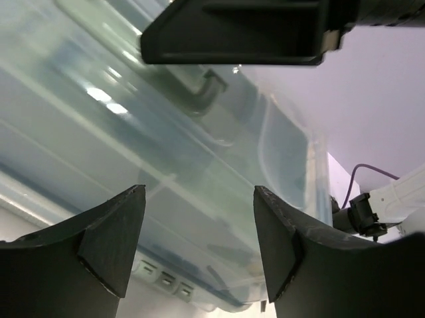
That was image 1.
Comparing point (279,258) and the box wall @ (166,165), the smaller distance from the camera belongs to point (279,258).
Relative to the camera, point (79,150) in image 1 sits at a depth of 5.9 inches.
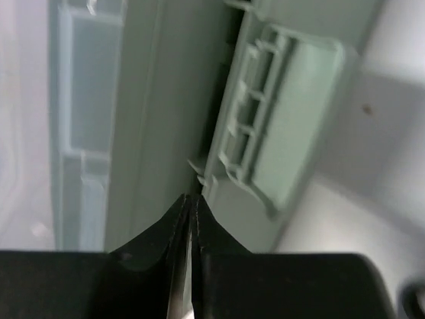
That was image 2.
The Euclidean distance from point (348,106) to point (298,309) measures 8.7 inches.
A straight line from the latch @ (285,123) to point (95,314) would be 5.5 inches long.
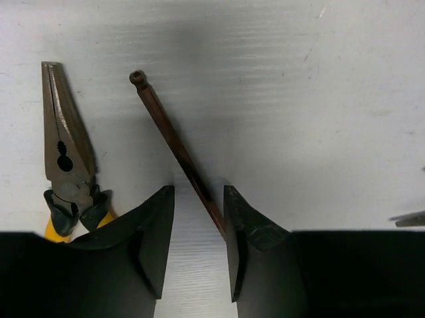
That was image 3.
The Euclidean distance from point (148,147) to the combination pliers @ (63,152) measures 1.6 inches.
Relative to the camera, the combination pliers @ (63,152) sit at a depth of 4.9 inches.
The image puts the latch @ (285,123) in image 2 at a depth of 6.1 inches.
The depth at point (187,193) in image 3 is 6.0 inches.
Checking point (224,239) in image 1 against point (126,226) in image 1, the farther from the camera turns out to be point (224,239) in image 1.
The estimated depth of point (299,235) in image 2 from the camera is 10.6 inches.
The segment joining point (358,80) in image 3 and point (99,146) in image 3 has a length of 5.1 inches.
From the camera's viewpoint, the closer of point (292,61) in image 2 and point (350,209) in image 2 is point (292,61) in image 2.
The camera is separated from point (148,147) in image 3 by 5.3 inches.
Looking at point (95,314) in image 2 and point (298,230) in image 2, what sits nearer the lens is point (95,314) in image 2.
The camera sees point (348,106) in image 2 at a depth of 8.8 inches.
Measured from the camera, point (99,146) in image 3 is 5.2 inches away.
